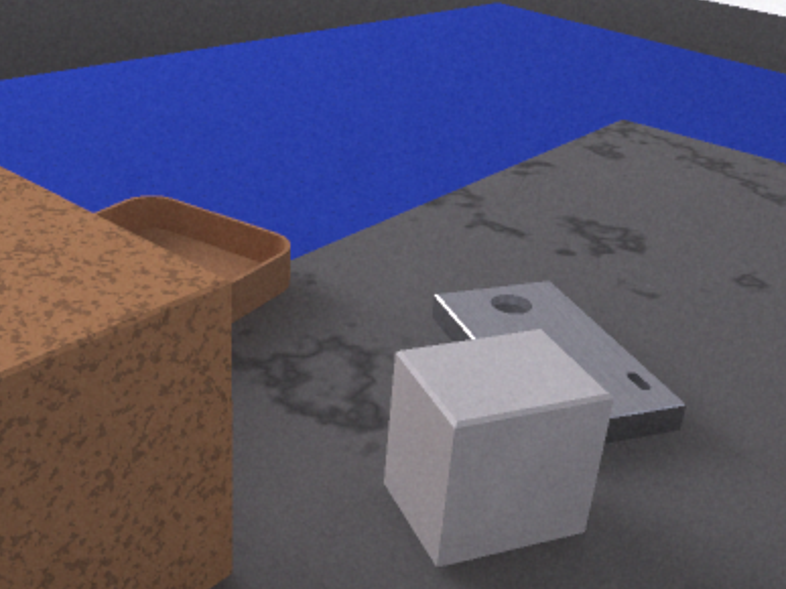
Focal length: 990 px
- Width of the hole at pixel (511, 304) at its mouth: 1.4 cm
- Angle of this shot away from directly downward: 62°
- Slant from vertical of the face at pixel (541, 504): 0°
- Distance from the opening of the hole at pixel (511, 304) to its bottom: 0.4 cm
